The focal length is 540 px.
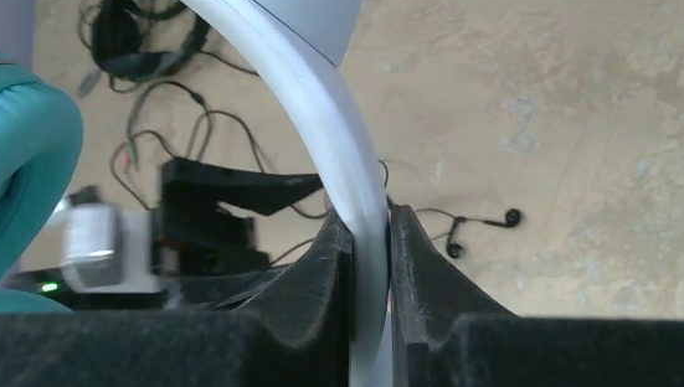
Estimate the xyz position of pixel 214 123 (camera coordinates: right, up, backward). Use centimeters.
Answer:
(-16.3, 9.1, -70.0)

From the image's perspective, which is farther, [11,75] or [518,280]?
[518,280]

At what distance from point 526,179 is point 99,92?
625 millimetres

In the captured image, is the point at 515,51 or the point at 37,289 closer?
the point at 37,289

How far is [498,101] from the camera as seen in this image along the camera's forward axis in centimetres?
53.0

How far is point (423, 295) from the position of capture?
0.084 meters

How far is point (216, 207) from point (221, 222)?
0.041 ft

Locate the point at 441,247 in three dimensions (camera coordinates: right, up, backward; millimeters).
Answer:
(101, -54, -543)

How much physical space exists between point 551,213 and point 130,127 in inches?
22.60

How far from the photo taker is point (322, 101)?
112 millimetres

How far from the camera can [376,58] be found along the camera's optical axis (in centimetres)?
59.9

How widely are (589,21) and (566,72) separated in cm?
5.3

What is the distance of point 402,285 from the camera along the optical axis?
0.090 metres

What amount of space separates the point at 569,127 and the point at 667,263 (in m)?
0.147

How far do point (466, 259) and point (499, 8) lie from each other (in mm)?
260

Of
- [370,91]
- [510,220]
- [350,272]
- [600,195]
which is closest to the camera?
[350,272]

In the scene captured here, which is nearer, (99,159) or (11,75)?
(11,75)

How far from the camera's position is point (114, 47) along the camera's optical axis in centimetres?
73.0

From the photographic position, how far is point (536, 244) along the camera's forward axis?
501 millimetres

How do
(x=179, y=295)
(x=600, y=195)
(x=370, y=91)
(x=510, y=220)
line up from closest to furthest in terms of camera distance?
1. (x=179, y=295)
2. (x=600, y=195)
3. (x=510, y=220)
4. (x=370, y=91)

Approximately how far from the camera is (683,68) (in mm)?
453

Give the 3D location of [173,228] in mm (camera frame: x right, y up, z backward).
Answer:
(-118, -24, -391)

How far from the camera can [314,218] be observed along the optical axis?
24.34 inches
